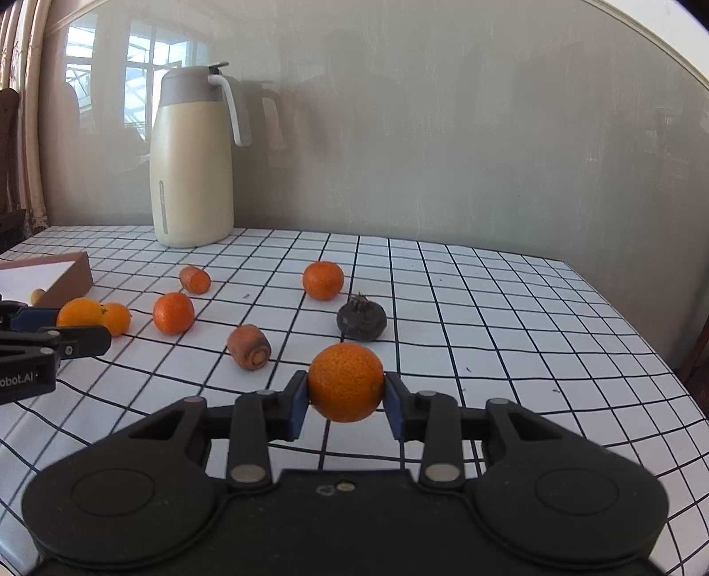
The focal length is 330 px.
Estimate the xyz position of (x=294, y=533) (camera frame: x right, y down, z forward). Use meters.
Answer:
(-0.008, 0.036, 0.042)

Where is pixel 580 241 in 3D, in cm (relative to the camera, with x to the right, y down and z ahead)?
(46.8, -12.0, 53.2)

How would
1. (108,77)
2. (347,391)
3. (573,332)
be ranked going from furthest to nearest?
(108,77), (573,332), (347,391)

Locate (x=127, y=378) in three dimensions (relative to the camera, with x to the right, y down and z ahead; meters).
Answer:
(-0.176, 0.062, 0.220)

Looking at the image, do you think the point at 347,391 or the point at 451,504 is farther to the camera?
the point at 347,391

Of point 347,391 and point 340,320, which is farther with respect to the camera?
point 340,320

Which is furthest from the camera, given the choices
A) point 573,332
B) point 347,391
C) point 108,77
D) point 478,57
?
point 108,77

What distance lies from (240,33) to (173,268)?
1.405ft

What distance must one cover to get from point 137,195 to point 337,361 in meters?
0.671

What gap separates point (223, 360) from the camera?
25.5cm

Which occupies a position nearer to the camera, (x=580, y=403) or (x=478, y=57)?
(x=580, y=403)

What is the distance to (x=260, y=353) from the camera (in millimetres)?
242

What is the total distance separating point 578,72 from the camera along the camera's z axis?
37.9 cm

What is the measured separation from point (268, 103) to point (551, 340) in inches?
21.46

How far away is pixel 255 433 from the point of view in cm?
7.2

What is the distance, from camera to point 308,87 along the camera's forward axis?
463 mm

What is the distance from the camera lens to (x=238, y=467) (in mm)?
58

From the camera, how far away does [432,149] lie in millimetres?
494

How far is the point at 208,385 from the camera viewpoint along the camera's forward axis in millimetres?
228

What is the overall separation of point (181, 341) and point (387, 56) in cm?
50.8

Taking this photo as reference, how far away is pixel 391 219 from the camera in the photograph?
0.559 m

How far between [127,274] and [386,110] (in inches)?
18.22

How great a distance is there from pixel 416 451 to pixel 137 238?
55.5 centimetres
